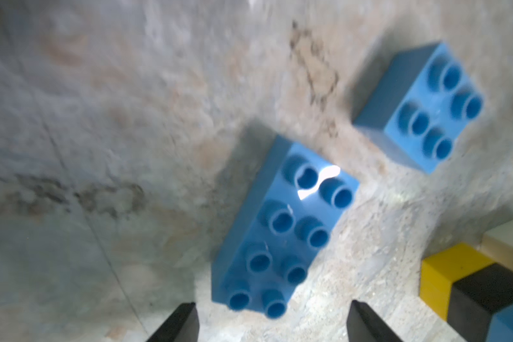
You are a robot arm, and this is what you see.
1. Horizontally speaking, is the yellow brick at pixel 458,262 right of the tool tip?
Yes
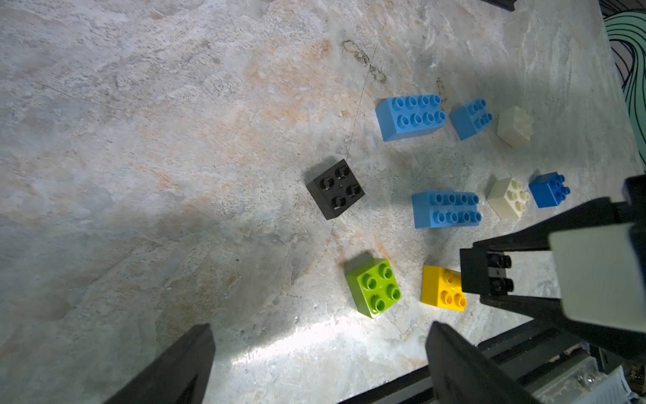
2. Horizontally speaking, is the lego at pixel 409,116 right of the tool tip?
Yes
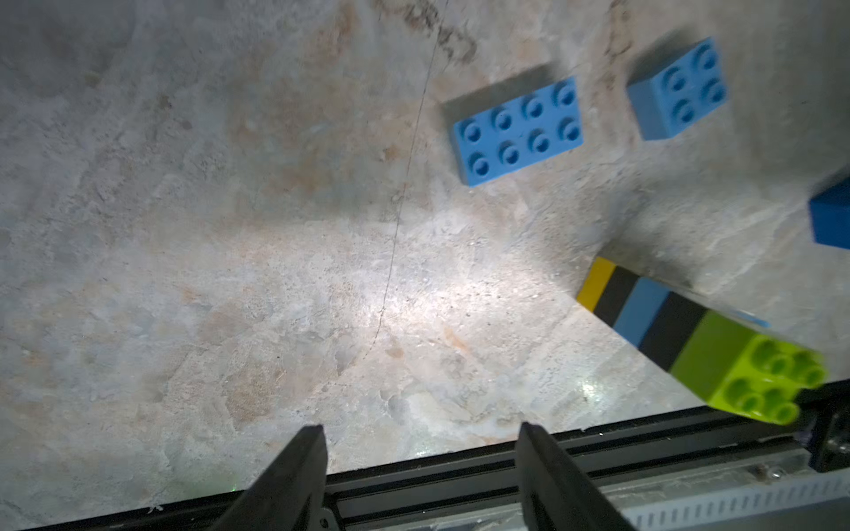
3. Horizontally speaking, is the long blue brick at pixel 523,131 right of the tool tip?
Yes
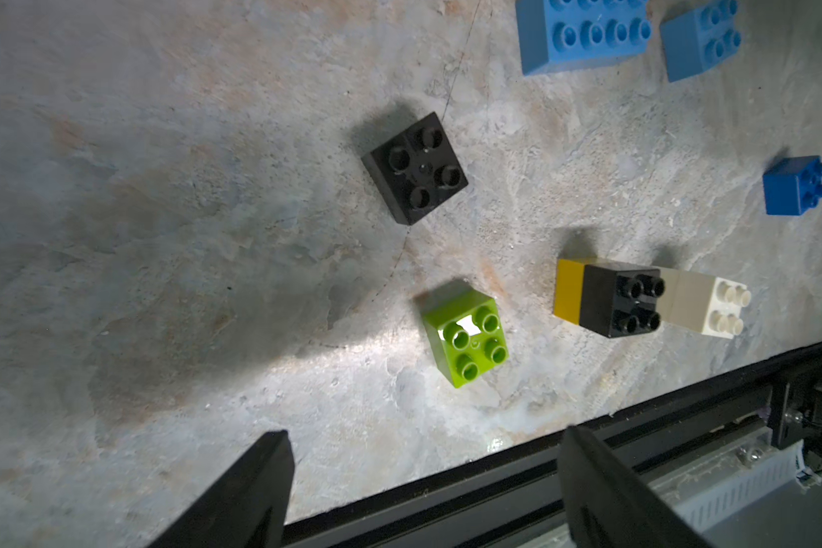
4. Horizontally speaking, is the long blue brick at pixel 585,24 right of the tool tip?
Yes
